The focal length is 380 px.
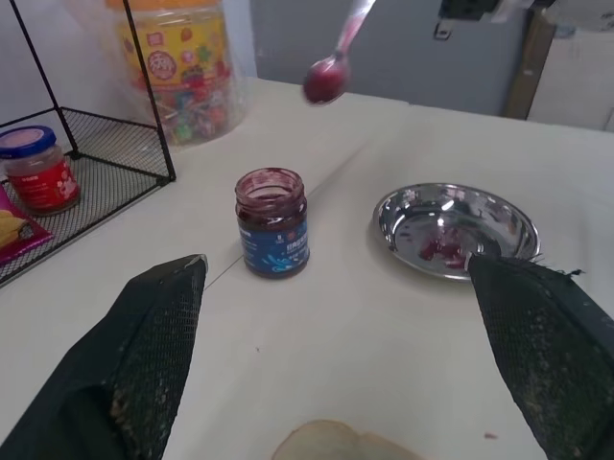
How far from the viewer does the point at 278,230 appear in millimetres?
285

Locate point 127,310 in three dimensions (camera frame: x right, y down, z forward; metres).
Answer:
(-0.033, 0.014, 0.068)

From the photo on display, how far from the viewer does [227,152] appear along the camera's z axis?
20.41 inches

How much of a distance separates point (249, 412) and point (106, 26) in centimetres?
49.5

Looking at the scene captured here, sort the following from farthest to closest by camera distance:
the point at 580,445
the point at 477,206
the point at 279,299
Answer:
the point at 477,206 > the point at 279,299 > the point at 580,445

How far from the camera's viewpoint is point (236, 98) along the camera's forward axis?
579mm

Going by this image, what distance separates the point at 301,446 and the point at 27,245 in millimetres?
315

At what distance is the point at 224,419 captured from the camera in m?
0.225

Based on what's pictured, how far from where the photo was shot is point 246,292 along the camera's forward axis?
30.9 cm

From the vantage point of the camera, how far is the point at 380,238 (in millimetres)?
322

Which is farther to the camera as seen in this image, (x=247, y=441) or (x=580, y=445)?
(x=247, y=441)

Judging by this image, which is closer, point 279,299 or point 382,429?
point 382,429

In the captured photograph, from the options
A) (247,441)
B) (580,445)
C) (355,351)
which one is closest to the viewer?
(580,445)

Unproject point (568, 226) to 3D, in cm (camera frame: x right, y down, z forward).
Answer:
(25.2, -0.7, 36.0)

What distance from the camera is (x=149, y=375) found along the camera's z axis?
0.065 m

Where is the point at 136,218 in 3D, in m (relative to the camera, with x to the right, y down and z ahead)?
(-0.181, -0.016, 0.399)

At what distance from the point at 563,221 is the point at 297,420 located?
0.318 metres

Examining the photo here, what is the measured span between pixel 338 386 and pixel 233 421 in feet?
0.219

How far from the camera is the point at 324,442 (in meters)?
0.201

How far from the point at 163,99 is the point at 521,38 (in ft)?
2.065

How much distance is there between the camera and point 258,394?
0.237 meters

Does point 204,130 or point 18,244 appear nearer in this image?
point 18,244

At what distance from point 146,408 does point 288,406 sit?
0.183 m
